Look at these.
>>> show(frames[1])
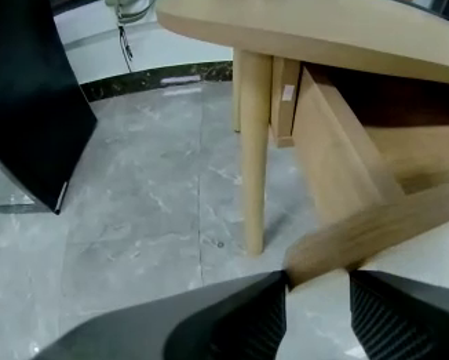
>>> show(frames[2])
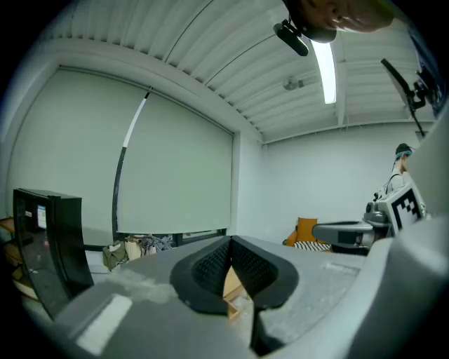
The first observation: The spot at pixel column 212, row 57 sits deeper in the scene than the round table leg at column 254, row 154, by 54.3 cm.
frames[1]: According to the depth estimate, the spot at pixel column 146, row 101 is 90.5 cm from the camera.
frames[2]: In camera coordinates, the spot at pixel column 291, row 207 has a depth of 200.9 cm.
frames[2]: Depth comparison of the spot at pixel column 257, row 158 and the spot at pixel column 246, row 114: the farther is the spot at pixel column 257, row 158.
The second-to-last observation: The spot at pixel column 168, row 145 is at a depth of 72.5 cm.
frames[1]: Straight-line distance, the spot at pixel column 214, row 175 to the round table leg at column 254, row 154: 34.7 cm.
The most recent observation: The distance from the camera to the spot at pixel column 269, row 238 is 221.4 cm.
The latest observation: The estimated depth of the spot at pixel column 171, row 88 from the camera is 107.2 cm.
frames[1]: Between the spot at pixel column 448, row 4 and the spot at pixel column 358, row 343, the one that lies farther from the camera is the spot at pixel column 448, row 4.
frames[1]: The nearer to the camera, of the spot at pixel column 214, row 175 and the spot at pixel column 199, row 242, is the spot at pixel column 199, row 242.
